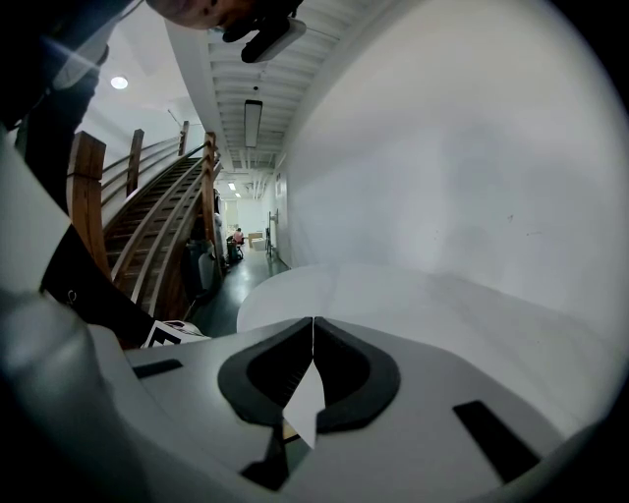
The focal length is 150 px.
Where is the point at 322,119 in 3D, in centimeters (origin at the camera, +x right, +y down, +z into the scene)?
(4.6, -99.9, 91.2)

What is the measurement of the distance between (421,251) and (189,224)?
1.883 m

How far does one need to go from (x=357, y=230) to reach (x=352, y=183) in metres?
0.257

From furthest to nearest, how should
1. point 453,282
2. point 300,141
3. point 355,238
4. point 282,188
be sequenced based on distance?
point 282,188 > point 300,141 > point 355,238 > point 453,282

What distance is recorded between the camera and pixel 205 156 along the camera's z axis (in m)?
1.340

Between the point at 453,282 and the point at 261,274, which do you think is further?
the point at 261,274

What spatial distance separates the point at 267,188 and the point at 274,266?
5.578ft

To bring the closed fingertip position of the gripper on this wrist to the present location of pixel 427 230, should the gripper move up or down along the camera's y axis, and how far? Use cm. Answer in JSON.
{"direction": "up", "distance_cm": 12.1}

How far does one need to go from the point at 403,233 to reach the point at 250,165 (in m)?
3.180

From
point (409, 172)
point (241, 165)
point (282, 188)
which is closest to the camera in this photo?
point (409, 172)

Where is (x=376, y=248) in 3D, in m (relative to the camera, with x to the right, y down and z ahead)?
(0.274, -0.013, 0.651)

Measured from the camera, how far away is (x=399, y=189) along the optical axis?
0.501m

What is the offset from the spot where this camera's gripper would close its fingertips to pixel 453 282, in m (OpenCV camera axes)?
(0.417, 0.042, 0.242)

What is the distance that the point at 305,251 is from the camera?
1.549 m

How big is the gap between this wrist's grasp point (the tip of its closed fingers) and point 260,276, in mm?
2238

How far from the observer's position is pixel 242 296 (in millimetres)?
1612

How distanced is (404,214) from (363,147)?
0.407 meters

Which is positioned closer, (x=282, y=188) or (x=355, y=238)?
(x=355, y=238)

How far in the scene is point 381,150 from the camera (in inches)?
21.21

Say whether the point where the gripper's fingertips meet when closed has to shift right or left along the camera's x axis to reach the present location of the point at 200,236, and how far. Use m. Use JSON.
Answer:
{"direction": "left", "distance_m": 1.560}

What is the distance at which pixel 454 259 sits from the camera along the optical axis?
345mm

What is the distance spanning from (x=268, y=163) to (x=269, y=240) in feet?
5.356

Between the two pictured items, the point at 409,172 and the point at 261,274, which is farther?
the point at 261,274

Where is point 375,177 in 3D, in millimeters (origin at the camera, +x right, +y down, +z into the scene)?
(263, -328, 598)

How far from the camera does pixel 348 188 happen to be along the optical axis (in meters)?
0.788

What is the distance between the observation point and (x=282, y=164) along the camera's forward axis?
203.7cm

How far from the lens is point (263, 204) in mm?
3182
